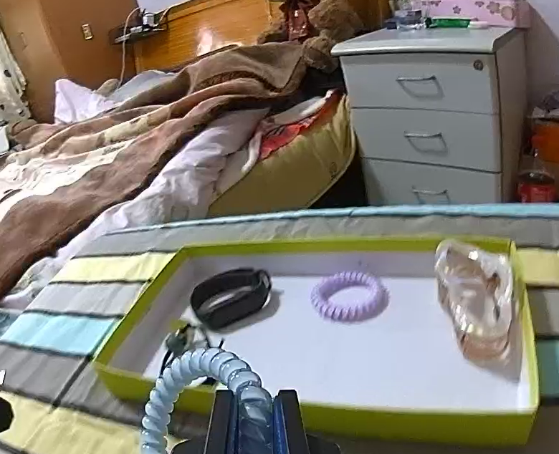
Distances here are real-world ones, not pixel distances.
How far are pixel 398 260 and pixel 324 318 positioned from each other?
0.243 ft

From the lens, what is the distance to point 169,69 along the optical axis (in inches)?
79.41

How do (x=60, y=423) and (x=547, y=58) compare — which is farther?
(x=547, y=58)

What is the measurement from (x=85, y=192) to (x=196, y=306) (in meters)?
0.673

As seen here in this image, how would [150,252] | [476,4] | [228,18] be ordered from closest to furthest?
[150,252], [476,4], [228,18]

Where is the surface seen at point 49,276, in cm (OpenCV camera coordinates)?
(-36.4, 7.0, 63.1)

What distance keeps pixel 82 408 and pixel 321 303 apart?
7.69 inches

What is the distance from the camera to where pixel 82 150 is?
1.364 meters

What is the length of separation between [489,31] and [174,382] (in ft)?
3.719

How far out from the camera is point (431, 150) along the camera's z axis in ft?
3.355

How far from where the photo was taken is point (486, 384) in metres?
0.229

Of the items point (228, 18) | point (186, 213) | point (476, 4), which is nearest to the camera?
point (186, 213)

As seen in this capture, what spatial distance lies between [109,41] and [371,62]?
1.675m

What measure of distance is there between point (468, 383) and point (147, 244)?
1.225 feet

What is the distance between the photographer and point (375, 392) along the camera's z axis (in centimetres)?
24.5

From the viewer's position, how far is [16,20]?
79.71 inches

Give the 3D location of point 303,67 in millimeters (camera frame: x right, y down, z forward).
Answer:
(70, -447, 1177)

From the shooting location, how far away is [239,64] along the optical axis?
1.194 metres

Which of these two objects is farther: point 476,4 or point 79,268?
point 476,4

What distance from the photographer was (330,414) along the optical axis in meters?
0.213

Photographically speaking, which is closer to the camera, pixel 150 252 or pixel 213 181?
pixel 150 252

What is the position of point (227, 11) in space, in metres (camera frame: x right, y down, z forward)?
(-0.203, -0.923, 1.710)

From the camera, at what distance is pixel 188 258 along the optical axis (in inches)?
15.46
